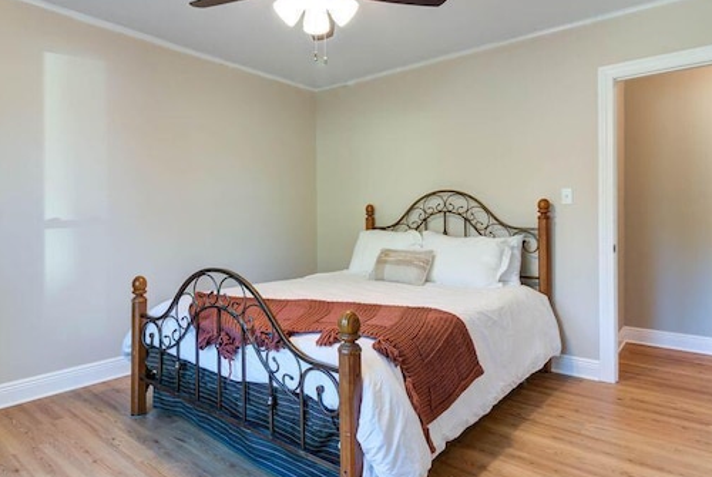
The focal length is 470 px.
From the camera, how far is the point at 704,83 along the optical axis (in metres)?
3.70

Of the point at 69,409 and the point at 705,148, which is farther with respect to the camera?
the point at 705,148

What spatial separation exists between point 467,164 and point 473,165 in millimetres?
50

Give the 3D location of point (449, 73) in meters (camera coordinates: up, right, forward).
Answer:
(1.32, 0.74, 3.76)

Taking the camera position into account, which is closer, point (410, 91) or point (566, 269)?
point (566, 269)

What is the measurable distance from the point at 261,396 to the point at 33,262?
1.80 m

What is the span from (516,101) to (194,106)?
243cm

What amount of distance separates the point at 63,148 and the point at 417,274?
7.89 ft

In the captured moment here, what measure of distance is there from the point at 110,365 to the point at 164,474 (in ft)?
4.73

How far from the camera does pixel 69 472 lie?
79.9 inches

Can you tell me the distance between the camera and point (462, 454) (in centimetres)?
223

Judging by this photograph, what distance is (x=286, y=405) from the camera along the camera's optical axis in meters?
1.87

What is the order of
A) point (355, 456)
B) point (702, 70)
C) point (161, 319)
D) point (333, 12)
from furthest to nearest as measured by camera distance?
point (702, 70) → point (161, 319) → point (333, 12) → point (355, 456)

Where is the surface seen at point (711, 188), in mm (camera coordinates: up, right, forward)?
(389, 2733, 3728)

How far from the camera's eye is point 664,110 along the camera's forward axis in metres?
3.89

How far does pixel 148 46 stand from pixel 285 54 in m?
1.00

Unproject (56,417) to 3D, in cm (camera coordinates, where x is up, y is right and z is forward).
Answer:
(-98, -164, 256)

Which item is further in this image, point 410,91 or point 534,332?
point 410,91

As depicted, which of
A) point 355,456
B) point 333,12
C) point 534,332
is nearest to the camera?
point 355,456

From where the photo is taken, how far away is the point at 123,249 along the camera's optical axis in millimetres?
3208

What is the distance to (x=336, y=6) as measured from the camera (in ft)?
6.35

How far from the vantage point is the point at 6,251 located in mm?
2662

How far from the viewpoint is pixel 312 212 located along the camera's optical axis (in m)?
4.69
